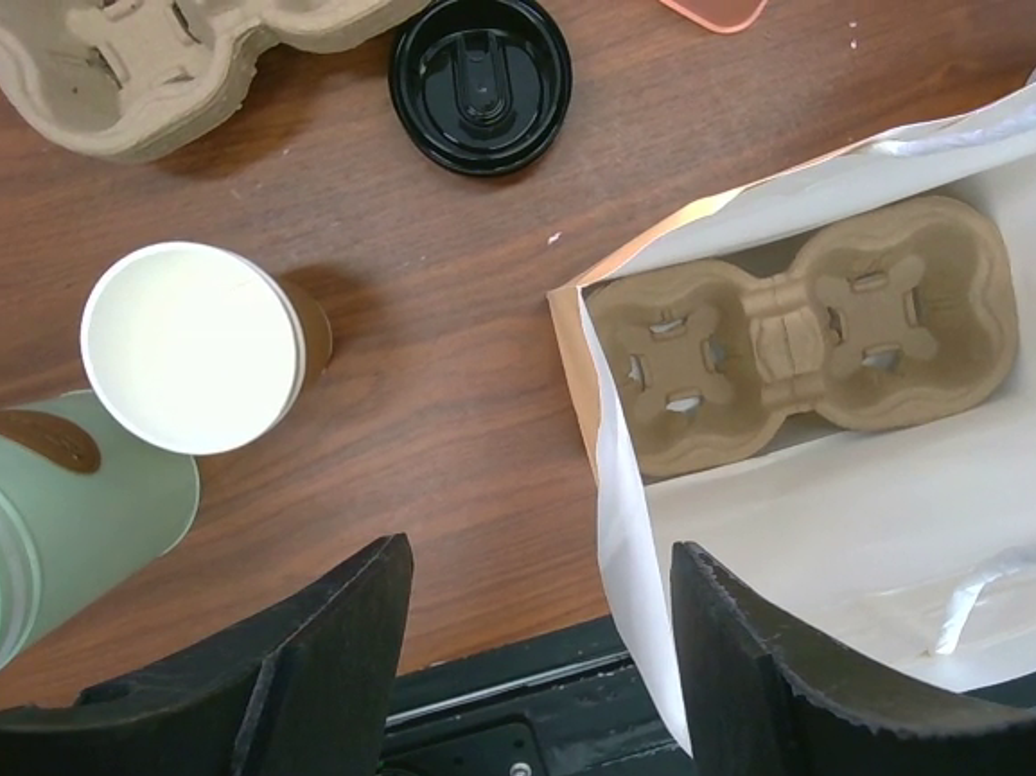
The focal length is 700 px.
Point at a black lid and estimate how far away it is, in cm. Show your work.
Position in the image: (480, 70)
Endpoints: (390, 88), (570, 88)
Size in the image = 570 - 390 = 180 px
Real size ~ 8.8 cm
Distance from the camera = focal length * real size / size in the image = 700 * 8.8 / 180 = 34.2 cm
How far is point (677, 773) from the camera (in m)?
0.459
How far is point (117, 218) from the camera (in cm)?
37.6
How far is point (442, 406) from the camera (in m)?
0.407
